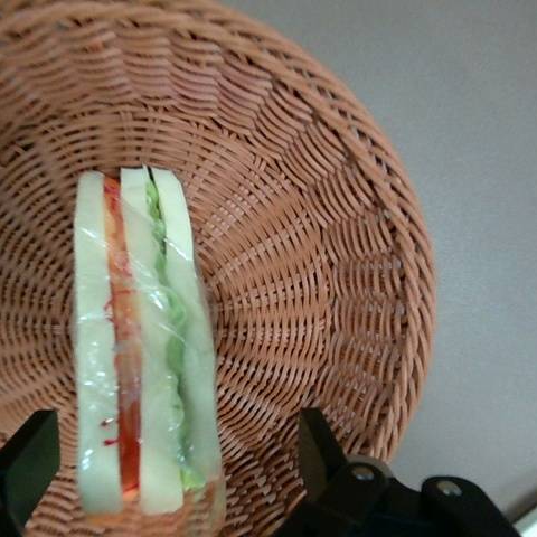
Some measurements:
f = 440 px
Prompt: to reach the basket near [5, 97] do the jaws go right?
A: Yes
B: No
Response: B

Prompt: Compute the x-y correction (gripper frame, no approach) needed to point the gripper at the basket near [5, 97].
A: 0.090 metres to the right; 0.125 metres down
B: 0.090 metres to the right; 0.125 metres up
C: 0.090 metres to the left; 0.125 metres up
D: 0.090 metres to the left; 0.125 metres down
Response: C

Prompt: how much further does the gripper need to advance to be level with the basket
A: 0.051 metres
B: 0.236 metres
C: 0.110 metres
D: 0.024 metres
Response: A

